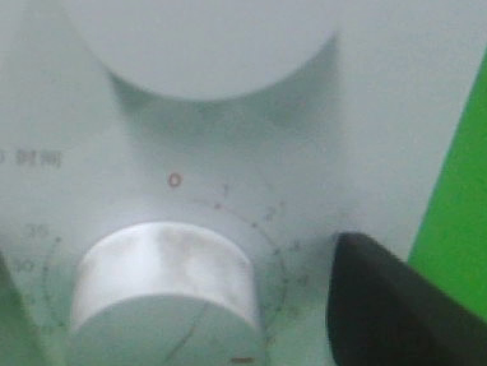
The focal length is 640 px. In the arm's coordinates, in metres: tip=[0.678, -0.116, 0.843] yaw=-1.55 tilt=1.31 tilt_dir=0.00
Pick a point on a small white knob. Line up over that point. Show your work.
Small white knob: pixel (163, 318)
Where the gripper would land: (164, 274)
Gap right in the picture ≈ 0.000 m
Gap up in the picture ≈ -0.011 m
Picture right, in the arm's axes = (cos(yaw), sin(yaw)) = (cos(-1.55), sin(-1.55)) = (0.021, -1.000)
Picture up, in the arm's axes = (-sin(yaw), cos(yaw)) = (1.000, 0.021)
Move = gap right × picture right + gap up × picture up = 0.000 × (0.021, -1.000) + (-0.011) × (1.000, 0.021) = (-0.011, 0.000) m
Goal = tip + move = (0.678, -0.116) + (-0.011, 0.000) = (0.667, -0.116) m
Length of the move = √((-0.011)² + 0.000²) = 0.011 m
Lined up before the move (within 0.02 m)? 0.011 < 0.02, so yes
